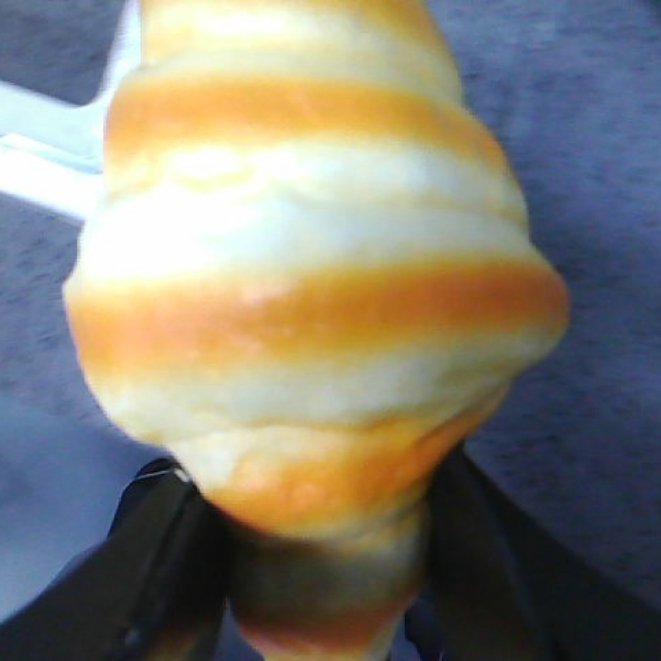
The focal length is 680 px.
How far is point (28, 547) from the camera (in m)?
1.326
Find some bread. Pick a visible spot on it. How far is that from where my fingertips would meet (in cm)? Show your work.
Where the fingertips would meet: at (325, 500), depth ≈ 11.7 cm
Bread: at (310, 289), depth ≈ 7.9 cm
Ahead = object depth - fingertip depth = 7.9 - 11.7 = -3.8 cm
Right of the fingertips ≈ -0.3 cm
Down from the fingertips ≈ -3.5 cm
Distance = √(ahead² + right² + down²) = √((-3.8)² + (-0.3)² + (-3.5)²) = 5.2 cm
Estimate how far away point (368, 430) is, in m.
0.086
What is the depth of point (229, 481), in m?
0.088
